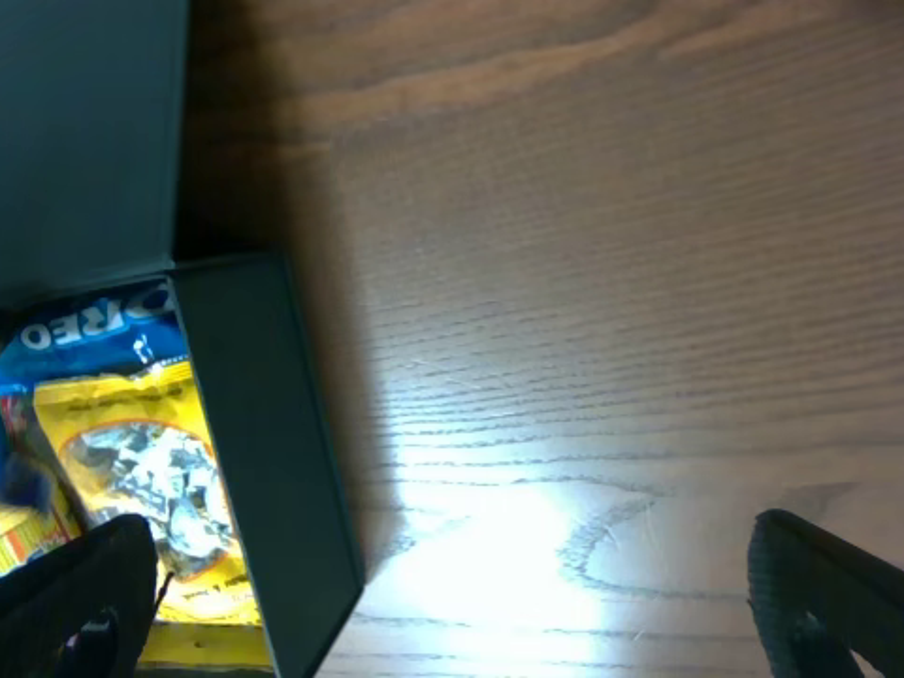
The remaining forward travel before the fingers are even with the blue Oreo packet at x=108, y=330 is 17.3cm.
Compared with the fingertips, the blue Oreo packet at x=108, y=330 sits off to the side by 15.0cm to the left.
